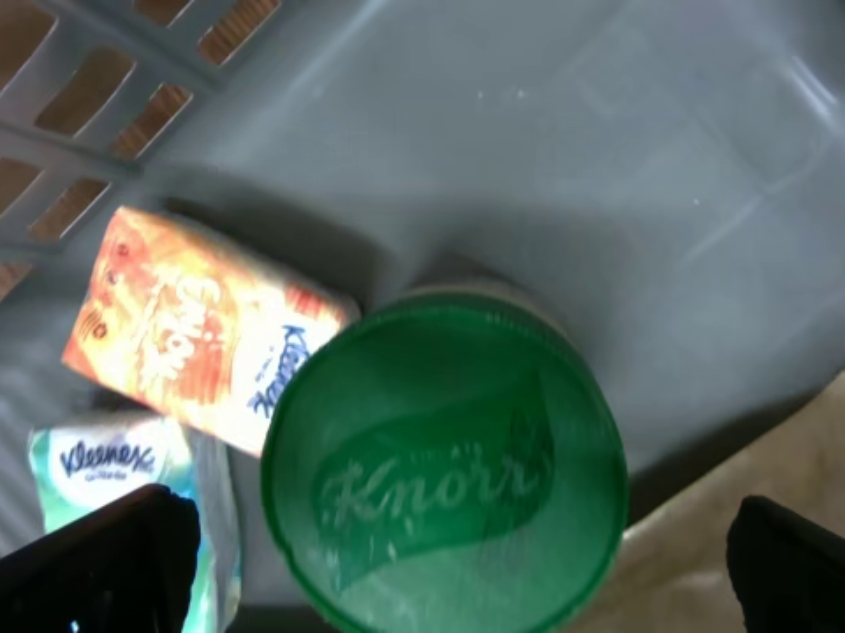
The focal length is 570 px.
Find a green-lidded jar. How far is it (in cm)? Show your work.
Pixel: (444, 463)
Opposite edges: (263, 459), (624, 459)
Size in pixels = 624 − 263 = 361 px
Physical size ≈ 6.3 cm
Distance from the camera = focal length × physical size / size in pixels = 570 × 6.3 / 361 = 9.9 cm
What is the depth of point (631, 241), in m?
0.18
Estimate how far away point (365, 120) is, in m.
0.18
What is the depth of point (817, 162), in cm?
16.9
